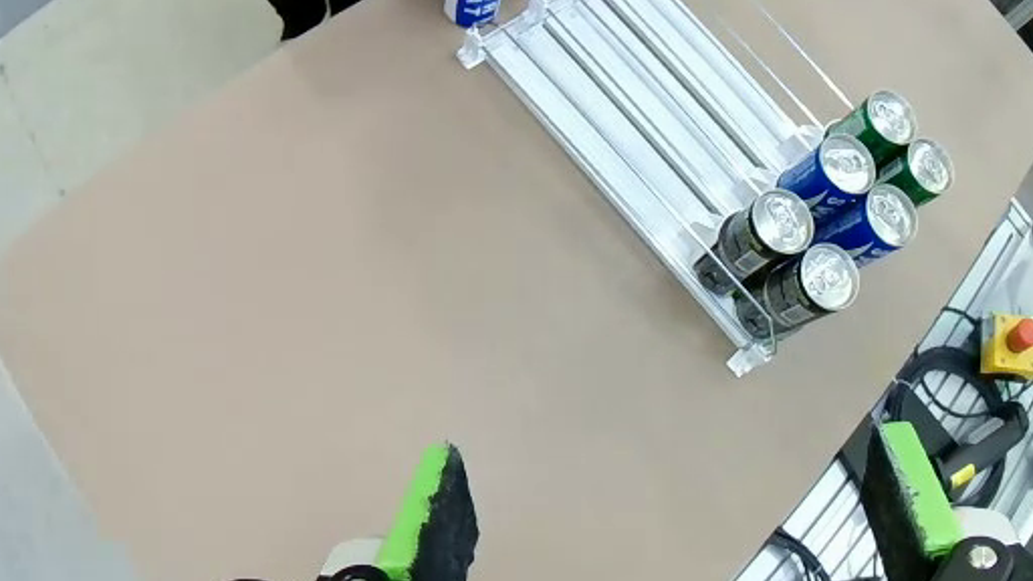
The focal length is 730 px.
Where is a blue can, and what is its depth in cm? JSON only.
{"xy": [830, 178], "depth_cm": 54.0}
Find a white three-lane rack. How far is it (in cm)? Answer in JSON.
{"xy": [610, 61], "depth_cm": 67.5}
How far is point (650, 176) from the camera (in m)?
0.646
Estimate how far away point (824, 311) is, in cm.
52.8
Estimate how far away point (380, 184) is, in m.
0.576
